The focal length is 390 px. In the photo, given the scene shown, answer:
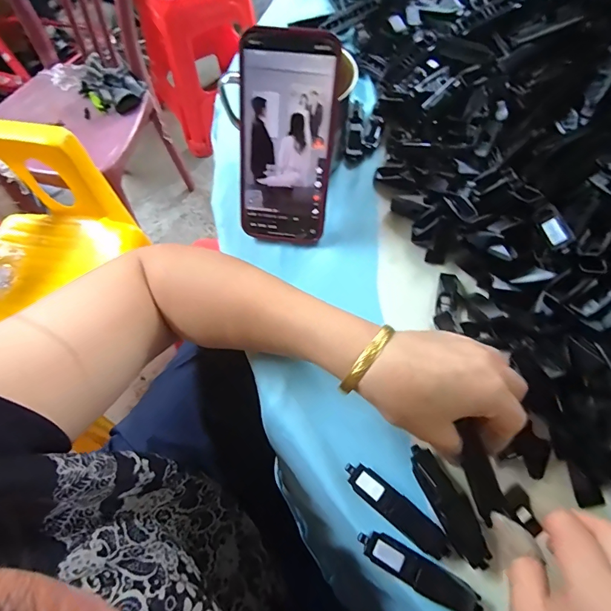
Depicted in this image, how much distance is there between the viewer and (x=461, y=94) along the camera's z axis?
1.288 feet

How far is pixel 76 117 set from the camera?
104.4cm

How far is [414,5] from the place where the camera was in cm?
44.5

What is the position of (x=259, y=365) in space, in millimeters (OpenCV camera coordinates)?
(-38, 49, 320)

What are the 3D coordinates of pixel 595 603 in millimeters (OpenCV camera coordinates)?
(137, 141, 186)

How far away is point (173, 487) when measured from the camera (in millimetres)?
306

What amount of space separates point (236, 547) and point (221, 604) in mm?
45

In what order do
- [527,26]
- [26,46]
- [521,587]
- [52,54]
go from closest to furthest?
[521,587] → [527,26] → [52,54] → [26,46]

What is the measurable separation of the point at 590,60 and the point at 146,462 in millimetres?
503

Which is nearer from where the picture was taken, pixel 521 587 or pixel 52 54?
pixel 521 587

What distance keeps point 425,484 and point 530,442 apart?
84mm

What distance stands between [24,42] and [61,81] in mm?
829

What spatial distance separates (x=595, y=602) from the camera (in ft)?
0.609

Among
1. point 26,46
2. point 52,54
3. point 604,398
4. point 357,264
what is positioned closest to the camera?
point 604,398

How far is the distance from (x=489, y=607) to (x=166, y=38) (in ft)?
5.189

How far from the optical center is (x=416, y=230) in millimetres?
358

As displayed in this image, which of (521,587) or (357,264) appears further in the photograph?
(357,264)

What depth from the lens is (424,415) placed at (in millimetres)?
233

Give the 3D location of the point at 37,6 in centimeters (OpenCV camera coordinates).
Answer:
(-114.8, -128.1, 168.5)

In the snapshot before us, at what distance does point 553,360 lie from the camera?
284 mm

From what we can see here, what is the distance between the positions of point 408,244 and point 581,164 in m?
0.161

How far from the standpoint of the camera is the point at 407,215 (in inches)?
14.63

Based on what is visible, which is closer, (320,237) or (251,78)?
(251,78)
